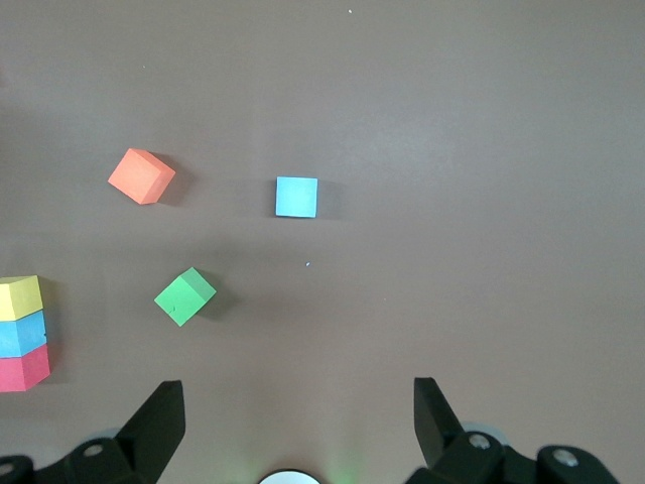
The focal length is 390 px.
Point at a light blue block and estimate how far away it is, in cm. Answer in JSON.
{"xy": [296, 196], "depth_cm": 59.0}
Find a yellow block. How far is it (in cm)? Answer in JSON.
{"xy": [21, 299], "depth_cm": 62.3}
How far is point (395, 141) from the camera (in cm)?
63.5
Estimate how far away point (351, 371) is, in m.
0.693
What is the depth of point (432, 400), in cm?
12.7
